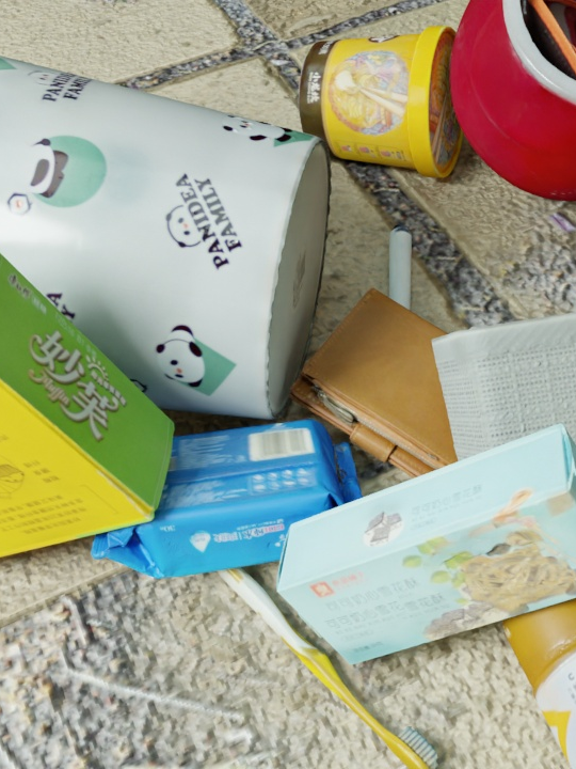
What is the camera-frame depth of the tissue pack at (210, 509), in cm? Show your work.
Edge pixels: (95, 536), (360, 497)
Physical span across the line of sight ≈ 16.2 cm
Span in pixels = √((360 - 95)² + (536 - 497)²) = 268 px
Focal length ≈ 980 px
Depth = focal length × physical span / span in pixels = 980 × 16.2 / 268 = 59.2 cm
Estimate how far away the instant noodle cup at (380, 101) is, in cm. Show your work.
Edge pixels: (298, 101), (452, 101)
Physical span across the line of sight ≈ 12.7 cm
Span in pixels = 452 - 298 = 154 px
Depth = focal length × physical span / span in pixels = 980 × 12.7 / 154 = 80.8 cm
